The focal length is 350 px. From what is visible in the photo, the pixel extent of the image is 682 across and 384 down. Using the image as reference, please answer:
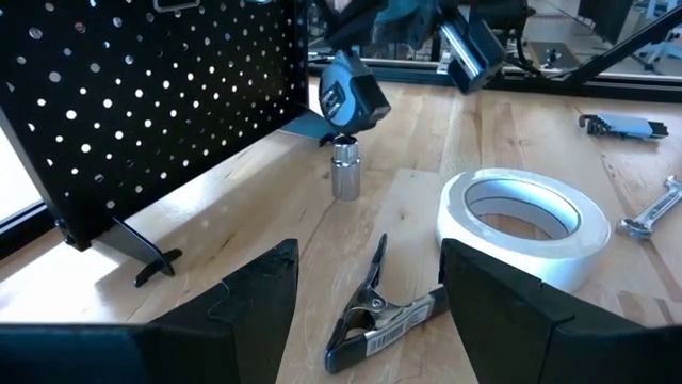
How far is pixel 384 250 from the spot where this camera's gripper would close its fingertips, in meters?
0.149

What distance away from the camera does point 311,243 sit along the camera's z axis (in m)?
0.280

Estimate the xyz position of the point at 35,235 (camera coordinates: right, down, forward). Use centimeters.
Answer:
(-26.4, 3.4, 29.3)

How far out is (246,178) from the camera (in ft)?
1.214

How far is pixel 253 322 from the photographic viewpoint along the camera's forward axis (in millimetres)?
65

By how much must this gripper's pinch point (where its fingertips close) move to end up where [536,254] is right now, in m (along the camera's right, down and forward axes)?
(0.110, 0.018, 0.103)

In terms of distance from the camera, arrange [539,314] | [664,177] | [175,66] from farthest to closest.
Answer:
[664,177]
[175,66]
[539,314]

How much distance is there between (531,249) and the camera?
21.7cm

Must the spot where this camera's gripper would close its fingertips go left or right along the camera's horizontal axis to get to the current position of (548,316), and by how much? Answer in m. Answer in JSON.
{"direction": "right", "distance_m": 0.026}

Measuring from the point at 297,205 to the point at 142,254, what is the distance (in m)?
0.133

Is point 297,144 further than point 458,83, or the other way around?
point 297,144

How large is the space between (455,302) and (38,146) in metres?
0.265

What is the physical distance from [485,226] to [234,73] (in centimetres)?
28.0

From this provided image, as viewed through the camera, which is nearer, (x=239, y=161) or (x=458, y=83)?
(x=458, y=83)

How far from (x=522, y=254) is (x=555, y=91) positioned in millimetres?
491

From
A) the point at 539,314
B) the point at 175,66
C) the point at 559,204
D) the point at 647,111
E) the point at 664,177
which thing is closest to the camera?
the point at 539,314

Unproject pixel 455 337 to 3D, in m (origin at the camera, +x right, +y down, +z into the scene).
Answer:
(0.068, 0.086, 0.207)

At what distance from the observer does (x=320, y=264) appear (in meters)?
0.262

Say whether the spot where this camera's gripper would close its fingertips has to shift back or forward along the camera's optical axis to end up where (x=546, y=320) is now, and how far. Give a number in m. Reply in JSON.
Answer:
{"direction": "back", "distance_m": 0.050}

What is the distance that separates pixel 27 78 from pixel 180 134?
0.394 ft

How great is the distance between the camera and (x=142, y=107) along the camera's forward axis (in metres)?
0.278

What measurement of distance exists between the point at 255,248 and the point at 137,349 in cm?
25.0

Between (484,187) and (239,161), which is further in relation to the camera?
(239,161)

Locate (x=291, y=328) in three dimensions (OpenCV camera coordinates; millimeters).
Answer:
(-32, 83, 215)

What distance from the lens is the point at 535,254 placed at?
0.213 meters

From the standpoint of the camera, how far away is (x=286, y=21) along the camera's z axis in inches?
15.42

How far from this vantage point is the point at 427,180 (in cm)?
35.9
